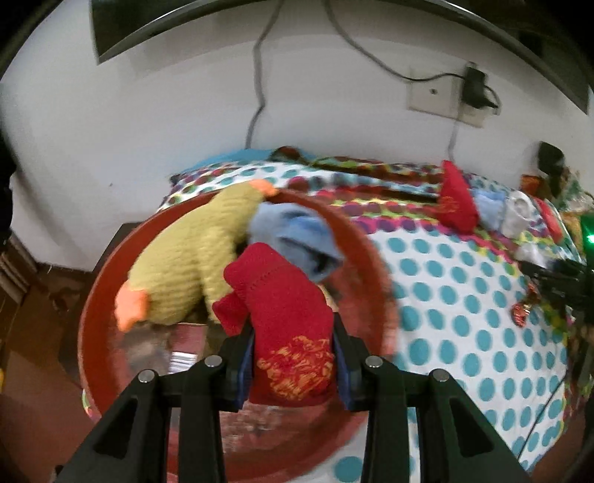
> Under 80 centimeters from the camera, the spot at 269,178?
Yes
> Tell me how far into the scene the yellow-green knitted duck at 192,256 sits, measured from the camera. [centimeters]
17.1 centimeters
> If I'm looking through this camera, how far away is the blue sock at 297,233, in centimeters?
16.0 centimeters
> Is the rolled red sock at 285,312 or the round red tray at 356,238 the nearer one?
The rolled red sock
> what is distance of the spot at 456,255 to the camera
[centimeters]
23.3 centimeters
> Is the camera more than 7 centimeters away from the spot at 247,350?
Yes
